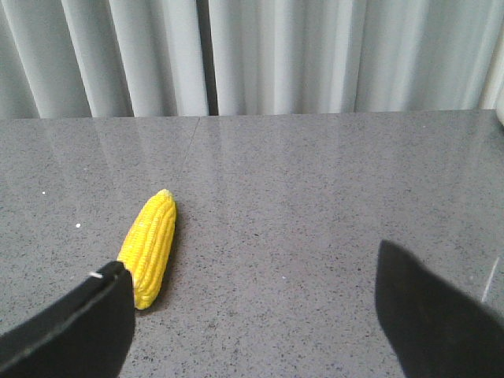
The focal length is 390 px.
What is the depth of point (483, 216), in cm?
49.2
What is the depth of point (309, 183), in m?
0.568
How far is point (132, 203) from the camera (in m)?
0.541
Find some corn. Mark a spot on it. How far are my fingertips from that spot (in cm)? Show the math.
Where the fingertips would meet: pixel (259, 286), depth: about 11.7 cm
Corn: pixel (144, 253), depth: about 39.0 cm
Forward = object depth - fingertip depth = 39.0 - 11.7 = 27.3 cm
Right of the fingertips: about -10.8 cm
Down from the fingertips: about 4.2 cm
Total distance = sqrt(forward^2 + right^2 + down^2) = sqrt(27.3^2 + (-10.8)^2 + 4.2^2) = 29.7 cm
